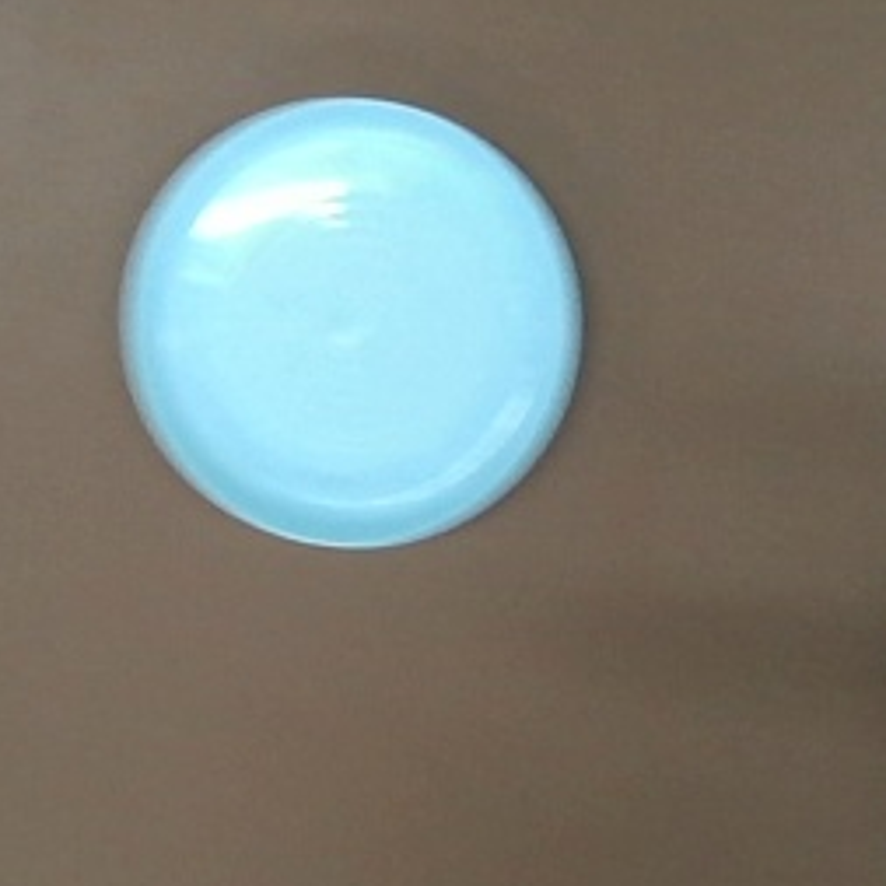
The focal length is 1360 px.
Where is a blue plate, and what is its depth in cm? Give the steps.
Location: (355, 323)
Edge pixels: (120, 323), (583, 323)
Span in pixels = 583 - 120 = 463 px
Real span: about 19.4 cm
Depth = focal length * real span / span in pixels = 1360 * 19.4 / 463 = 57.0 cm
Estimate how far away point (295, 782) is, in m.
0.62
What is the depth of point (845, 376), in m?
0.57
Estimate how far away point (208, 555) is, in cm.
60.4
